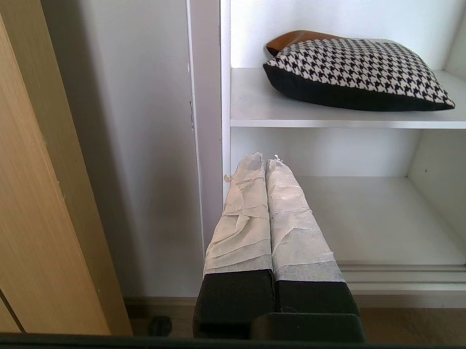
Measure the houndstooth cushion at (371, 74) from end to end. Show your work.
Actual size ≈ 38.3 cm
Endpoints: (265, 70), (435, 77)
Size in the image = sqrt((435 - 265)^2 + (77 - 70)^2) = 170 px
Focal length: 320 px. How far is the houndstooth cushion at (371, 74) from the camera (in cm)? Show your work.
Distance = focal length * actual size / size in the image = 320 * 38.3 / 170 = 72.1 cm
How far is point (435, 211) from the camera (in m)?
1.114
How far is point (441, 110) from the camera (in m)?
0.689
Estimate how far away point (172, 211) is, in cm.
69.0
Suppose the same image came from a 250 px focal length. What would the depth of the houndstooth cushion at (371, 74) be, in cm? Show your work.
Distance = focal length * actual size / size in the image = 250 * 38.3 / 170 = 56.3 cm
